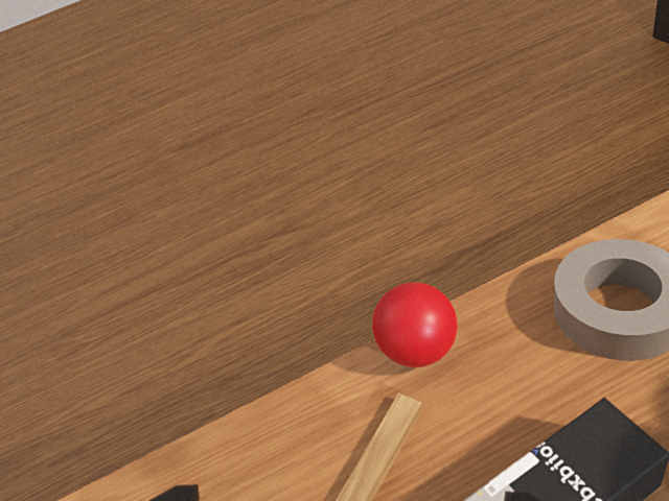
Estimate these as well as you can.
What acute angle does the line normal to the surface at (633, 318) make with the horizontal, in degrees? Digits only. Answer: 90
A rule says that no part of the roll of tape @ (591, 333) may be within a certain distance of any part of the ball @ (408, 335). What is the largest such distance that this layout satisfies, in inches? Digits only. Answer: 1.8
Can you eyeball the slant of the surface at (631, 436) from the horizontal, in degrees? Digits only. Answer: 0
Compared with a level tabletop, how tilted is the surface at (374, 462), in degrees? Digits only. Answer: 0
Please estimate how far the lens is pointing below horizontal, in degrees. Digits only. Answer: 42
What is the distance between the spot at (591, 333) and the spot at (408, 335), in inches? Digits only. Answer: 3.2
